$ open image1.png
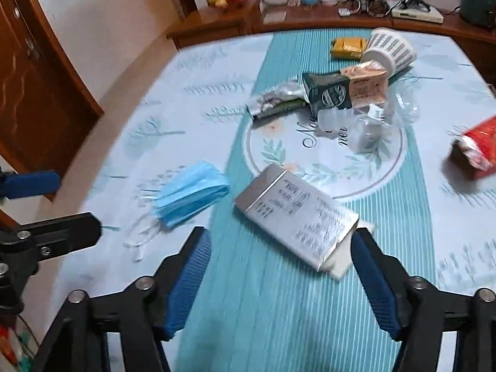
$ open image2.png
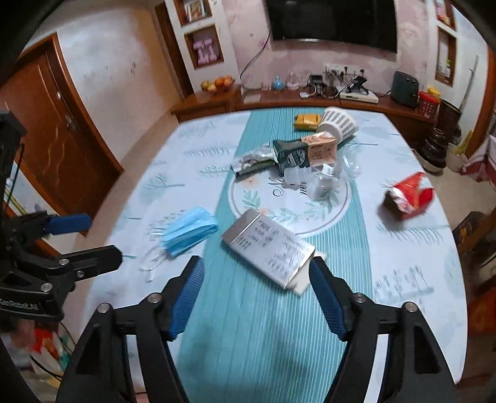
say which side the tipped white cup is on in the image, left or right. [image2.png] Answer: right
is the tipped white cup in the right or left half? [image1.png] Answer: right
